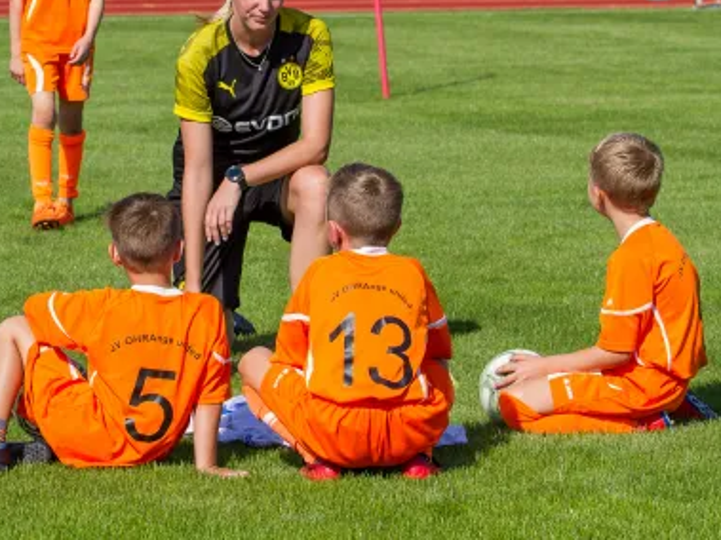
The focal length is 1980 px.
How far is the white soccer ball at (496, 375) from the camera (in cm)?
705.5
